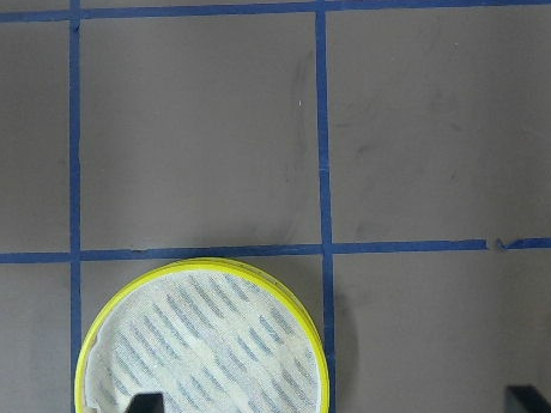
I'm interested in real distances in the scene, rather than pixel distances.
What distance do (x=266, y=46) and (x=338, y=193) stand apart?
0.528 ft

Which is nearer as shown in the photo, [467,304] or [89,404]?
[89,404]

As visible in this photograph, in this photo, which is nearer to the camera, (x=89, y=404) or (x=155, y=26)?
(x=89, y=404)

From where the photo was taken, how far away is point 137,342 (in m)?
0.515

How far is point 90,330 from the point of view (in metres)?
0.490

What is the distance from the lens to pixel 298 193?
53.8 cm

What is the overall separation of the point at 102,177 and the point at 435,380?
0.377 m

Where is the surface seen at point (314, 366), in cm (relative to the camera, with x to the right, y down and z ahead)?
(3.5, 14.5, 50.4)

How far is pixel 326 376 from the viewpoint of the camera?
1.569 feet

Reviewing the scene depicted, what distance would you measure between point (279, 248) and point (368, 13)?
0.246m

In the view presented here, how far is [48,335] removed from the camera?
545mm

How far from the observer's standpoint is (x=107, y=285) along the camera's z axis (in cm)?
54.3

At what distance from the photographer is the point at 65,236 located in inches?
21.49

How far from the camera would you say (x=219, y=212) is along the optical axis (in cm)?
54.0

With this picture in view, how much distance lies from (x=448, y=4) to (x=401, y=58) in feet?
0.232

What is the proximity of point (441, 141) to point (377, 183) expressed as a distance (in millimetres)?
74

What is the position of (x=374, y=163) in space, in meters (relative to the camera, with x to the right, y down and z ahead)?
(0.096, -0.042, 0.535)

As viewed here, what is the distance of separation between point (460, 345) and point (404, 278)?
0.084 meters

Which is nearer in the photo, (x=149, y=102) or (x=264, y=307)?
(x=264, y=307)

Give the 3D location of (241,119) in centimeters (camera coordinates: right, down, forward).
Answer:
(-3.3, -8.6, 54.1)

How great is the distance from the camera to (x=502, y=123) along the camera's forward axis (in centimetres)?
53.0
